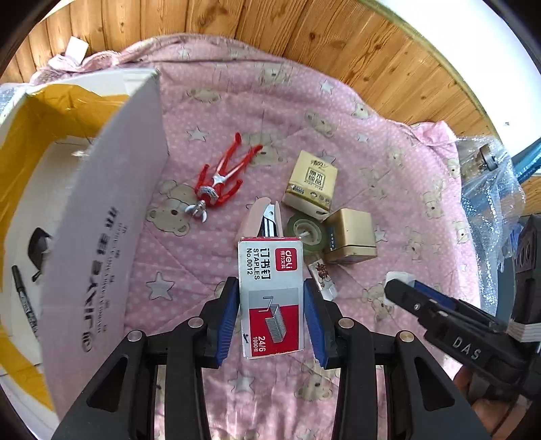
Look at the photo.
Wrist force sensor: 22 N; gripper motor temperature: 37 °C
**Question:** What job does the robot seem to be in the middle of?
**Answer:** Picking up or moving small items

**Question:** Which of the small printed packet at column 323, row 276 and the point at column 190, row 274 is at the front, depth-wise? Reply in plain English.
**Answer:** The point at column 190, row 274, by the look of it.

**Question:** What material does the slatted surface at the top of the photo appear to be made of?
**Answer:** Wood

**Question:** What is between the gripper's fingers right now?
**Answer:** A red and white box

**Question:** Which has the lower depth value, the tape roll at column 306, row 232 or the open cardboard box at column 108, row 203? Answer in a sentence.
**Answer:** The open cardboard box is the nearer one.

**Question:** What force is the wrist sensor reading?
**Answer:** The wrist force sensor reads 22 N.

